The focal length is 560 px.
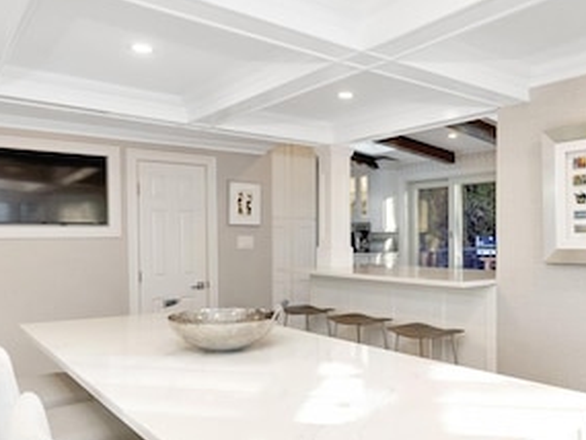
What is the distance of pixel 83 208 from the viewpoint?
4.65m

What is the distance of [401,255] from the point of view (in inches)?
315

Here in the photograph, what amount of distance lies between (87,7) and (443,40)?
58.3 inches

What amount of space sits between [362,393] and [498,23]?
1.70m

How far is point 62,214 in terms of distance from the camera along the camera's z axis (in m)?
4.58

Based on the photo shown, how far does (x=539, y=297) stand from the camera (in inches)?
113

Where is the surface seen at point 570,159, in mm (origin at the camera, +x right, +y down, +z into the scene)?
(1439, -314, 2681)

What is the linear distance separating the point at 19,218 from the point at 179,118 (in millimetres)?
1396

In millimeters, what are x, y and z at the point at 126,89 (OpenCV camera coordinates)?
(-1037, -843, 3870)

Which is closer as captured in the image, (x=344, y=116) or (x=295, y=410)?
(x=295, y=410)

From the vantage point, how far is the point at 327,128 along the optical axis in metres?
4.69

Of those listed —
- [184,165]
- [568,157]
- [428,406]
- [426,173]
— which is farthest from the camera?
[426,173]

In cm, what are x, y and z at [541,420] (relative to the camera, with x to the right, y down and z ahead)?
(60, 48, 124)

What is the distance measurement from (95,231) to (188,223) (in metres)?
0.75

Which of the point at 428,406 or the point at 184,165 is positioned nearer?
the point at 428,406

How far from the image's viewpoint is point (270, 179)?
5.54 meters

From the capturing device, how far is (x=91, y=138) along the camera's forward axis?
465cm

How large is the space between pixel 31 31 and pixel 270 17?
1234 mm

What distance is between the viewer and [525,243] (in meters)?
2.98

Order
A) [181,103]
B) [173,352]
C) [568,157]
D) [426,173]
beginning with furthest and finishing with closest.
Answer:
[426,173]
[181,103]
[568,157]
[173,352]

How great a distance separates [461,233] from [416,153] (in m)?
1.40

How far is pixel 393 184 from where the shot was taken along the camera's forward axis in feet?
26.8

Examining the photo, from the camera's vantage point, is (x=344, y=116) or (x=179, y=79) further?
(x=344, y=116)
